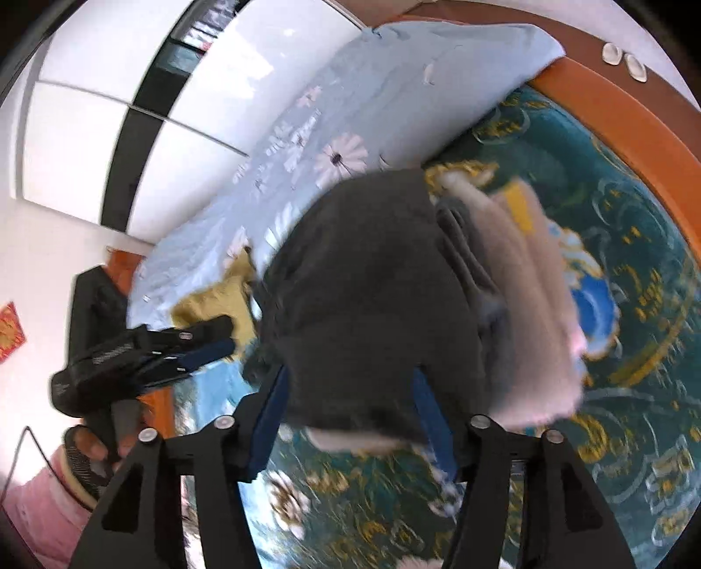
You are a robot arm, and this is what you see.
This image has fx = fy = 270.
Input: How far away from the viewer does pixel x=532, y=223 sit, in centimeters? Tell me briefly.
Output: The camera is separated from pixel x=532, y=223 by 17.0 cm.
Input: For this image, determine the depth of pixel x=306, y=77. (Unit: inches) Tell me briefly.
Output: The range from the camera to pixel x=306, y=77 is 41.3 in.
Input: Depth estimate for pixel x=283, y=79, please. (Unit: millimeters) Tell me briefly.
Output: Pixel x=283, y=79 has a depth from the camera of 1032 mm.
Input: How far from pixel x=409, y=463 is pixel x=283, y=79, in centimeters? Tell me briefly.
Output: Measured point to point, pixel x=283, y=79 and pixel x=409, y=463 are 161.4 cm apart.
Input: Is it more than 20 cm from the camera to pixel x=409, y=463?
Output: Yes.
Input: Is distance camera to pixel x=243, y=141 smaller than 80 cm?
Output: No.
